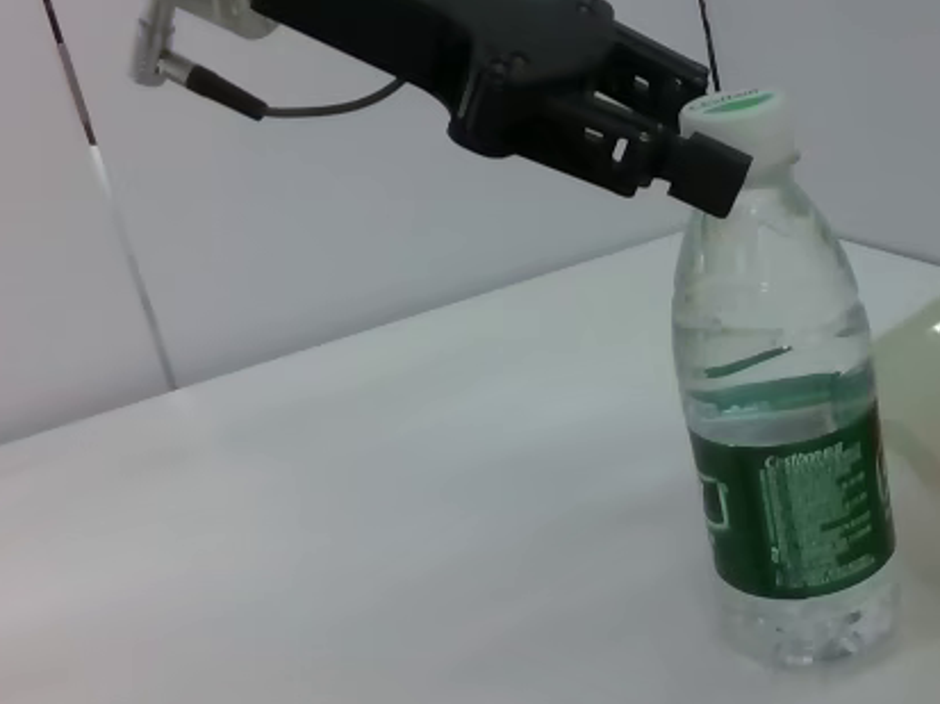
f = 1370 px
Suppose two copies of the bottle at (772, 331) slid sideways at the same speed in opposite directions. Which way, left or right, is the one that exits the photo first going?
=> right
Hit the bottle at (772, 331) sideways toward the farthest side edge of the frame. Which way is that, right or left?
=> left
